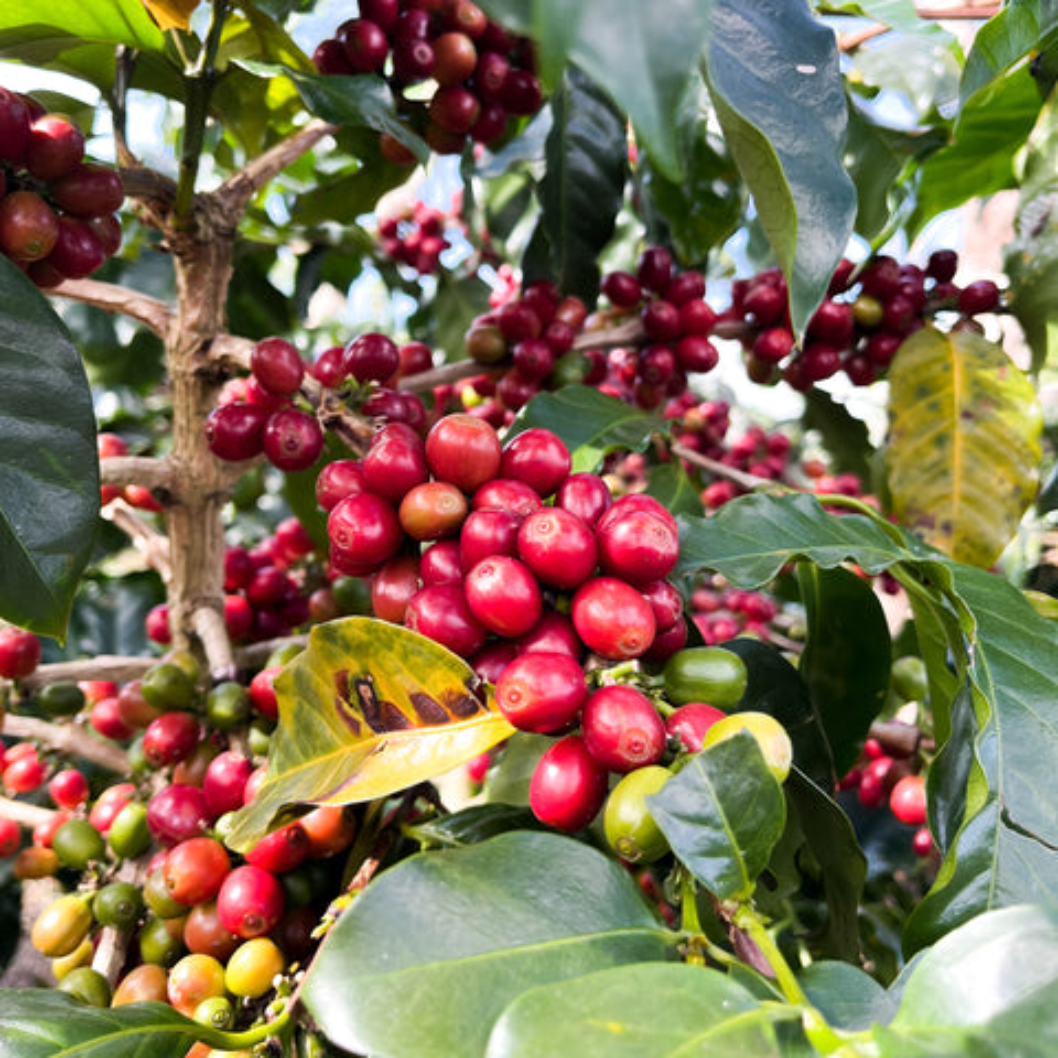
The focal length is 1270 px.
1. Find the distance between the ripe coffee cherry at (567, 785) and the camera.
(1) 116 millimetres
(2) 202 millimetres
(2)
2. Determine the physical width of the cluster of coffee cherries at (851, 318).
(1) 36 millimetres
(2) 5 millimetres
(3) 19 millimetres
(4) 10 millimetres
(1)
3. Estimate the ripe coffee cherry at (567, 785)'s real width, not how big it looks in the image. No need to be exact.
12 millimetres
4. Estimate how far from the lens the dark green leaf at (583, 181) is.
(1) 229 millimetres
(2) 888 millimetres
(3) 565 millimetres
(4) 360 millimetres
(4)
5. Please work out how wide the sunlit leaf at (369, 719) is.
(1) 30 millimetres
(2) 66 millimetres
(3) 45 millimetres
(1)
